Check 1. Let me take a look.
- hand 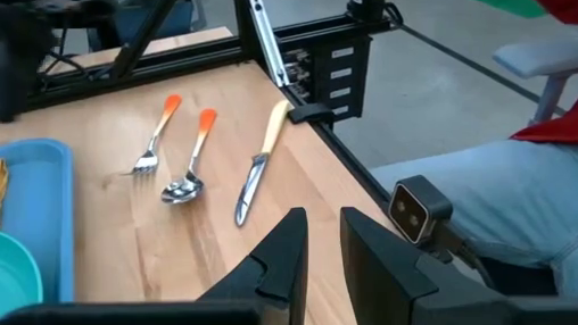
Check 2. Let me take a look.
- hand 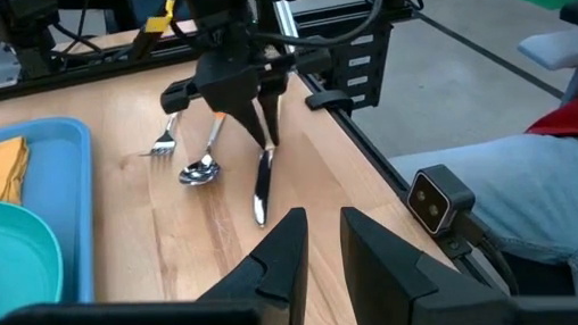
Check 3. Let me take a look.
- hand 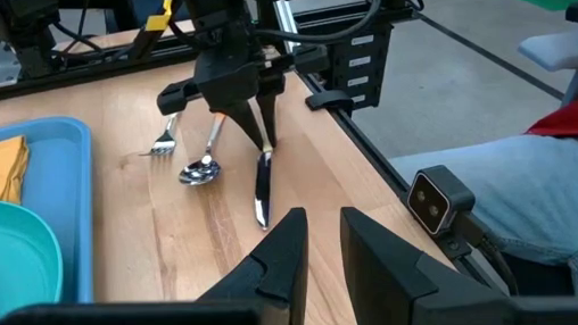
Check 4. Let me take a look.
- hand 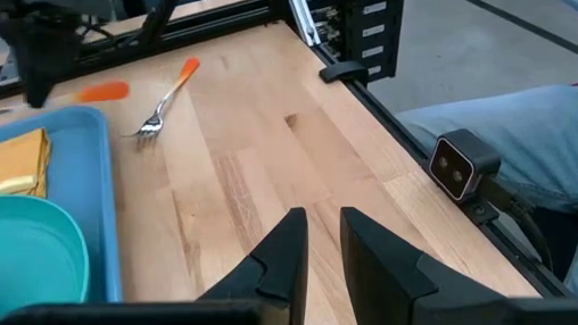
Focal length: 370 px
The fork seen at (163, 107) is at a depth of 0.465 metres.
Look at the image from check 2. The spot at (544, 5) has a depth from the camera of 2.690 metres.
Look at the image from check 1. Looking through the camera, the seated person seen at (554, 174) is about 0.593 metres away.
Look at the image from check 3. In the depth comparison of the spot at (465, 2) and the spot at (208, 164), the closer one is the spot at (208, 164).
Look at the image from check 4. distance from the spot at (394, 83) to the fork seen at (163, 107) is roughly 1.493 metres
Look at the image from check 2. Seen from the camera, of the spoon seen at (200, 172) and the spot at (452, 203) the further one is the spoon seen at (200, 172).
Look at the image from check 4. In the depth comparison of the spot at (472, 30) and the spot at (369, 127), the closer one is the spot at (369, 127).
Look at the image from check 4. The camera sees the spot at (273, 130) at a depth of 0.409 metres.
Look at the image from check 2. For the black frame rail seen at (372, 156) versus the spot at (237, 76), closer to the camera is the spot at (237, 76).
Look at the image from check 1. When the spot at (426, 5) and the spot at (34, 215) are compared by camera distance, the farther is the spot at (426, 5).
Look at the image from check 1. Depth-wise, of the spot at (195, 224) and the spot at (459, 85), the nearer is the spot at (195, 224).
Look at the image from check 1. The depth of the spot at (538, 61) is 0.664 metres.
